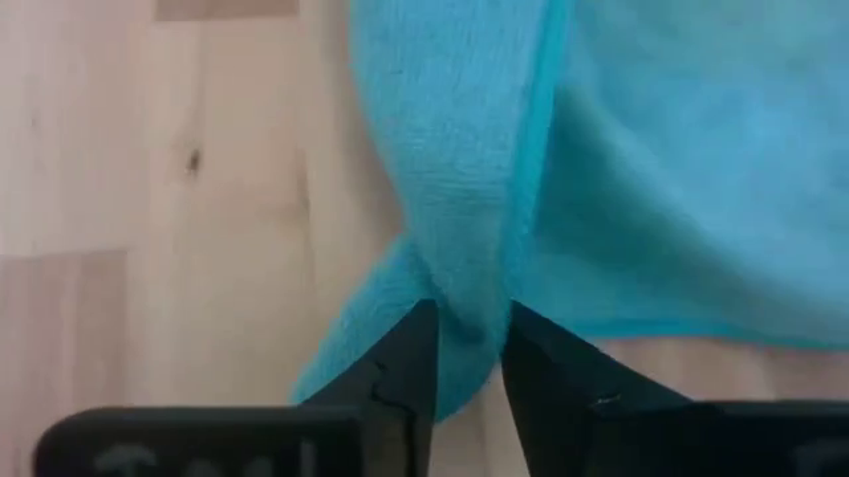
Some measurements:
Is moving up or moving down in the wrist cam view what aims the gripper at the light blue towel seen at x=612, y=133?
Answer:
up
teleop check: sideways distance from claw to the light blue towel seen at x=612, y=133, in centimetres? Use signs: + is left.
Answer:
-4.8
Along the approach direction, how far is the light blue towel seen at x=612, y=133 past the fingertips, in centimetres?
Answer:
4.3
